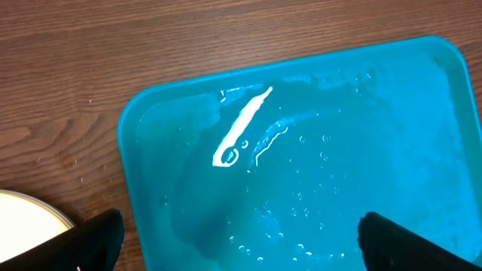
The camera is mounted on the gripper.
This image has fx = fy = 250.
Query: I need the approach-axis distance from the fingertips to the blue plate seen at (x=272, y=149).
A. 167 mm B. 751 mm C. 79 mm D. 354 mm
Result: A
Query: Sideways move to line up with the blue plate seen at (x=272, y=149), please.
A. 34 mm right B. 34 mm left
Result: A
